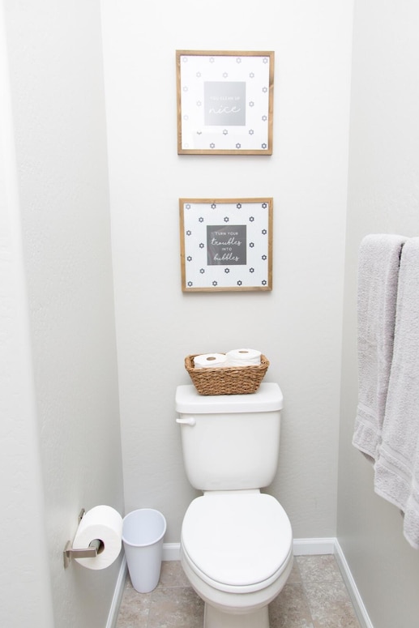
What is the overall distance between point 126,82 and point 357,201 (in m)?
0.93

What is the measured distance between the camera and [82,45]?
1.32 m

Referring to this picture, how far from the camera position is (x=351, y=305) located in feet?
5.30

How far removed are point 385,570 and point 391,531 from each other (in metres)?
0.15

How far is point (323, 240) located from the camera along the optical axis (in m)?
1.67

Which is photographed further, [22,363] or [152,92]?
[152,92]

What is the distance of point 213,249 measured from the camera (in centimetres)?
166

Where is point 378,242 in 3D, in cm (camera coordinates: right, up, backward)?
(44, 18, -110)

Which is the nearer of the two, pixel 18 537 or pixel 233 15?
pixel 18 537

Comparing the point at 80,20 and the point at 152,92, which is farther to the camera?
the point at 152,92

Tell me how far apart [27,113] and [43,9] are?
293 millimetres

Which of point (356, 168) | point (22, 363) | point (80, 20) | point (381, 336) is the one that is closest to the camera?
point (22, 363)

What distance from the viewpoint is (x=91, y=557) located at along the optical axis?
107cm

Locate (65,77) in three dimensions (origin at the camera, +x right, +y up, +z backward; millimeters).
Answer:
(-373, 614, -1154)

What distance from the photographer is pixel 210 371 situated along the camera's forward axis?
1.54 m

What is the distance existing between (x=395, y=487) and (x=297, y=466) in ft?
2.79

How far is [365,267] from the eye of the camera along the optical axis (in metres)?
1.17

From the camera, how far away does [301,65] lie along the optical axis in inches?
62.3

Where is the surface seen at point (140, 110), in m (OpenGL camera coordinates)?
(-0.25, 0.74, -1.60)

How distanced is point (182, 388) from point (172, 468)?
1.23 feet

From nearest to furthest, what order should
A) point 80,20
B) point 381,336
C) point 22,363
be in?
point 22,363 < point 381,336 < point 80,20

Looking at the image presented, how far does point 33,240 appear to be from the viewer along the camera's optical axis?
93 cm

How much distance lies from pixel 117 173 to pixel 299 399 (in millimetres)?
1136
